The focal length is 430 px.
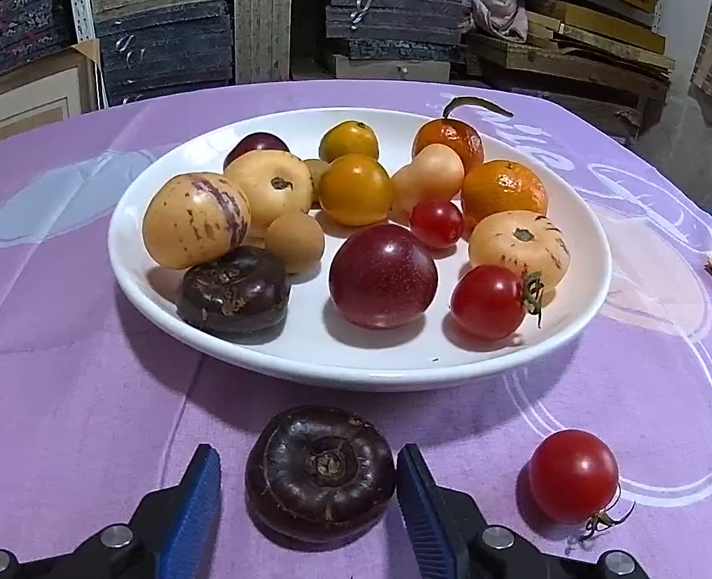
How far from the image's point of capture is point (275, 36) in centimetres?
109.3

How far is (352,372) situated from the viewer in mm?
119

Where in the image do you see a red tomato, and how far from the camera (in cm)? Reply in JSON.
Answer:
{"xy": [574, 475], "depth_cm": 11.1}

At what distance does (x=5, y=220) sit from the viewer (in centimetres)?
26.5

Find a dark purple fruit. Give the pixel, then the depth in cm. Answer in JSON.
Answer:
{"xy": [319, 474], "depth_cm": 11.0}

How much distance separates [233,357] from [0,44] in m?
1.531

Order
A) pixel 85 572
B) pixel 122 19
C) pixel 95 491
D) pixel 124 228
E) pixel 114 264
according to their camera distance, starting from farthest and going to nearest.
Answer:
pixel 122 19, pixel 124 228, pixel 114 264, pixel 95 491, pixel 85 572

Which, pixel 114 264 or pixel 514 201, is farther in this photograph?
pixel 514 201

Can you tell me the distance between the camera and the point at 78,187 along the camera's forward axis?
30.0 cm

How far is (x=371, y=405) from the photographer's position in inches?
6.13

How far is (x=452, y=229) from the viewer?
21.0 centimetres

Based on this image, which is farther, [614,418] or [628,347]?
[628,347]

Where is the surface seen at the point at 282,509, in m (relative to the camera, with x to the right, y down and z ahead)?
(-0.019, 0.059, 0.103)

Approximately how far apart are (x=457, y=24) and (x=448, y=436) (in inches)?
53.53

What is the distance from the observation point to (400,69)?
1.174m

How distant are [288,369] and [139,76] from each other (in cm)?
129.4

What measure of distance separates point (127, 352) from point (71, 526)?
8.1 cm

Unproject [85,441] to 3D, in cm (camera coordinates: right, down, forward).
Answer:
(-10.1, 5.5, 13.2)

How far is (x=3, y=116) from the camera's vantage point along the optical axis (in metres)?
0.874

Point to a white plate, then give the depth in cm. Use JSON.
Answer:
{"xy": [364, 376], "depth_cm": 11.9}
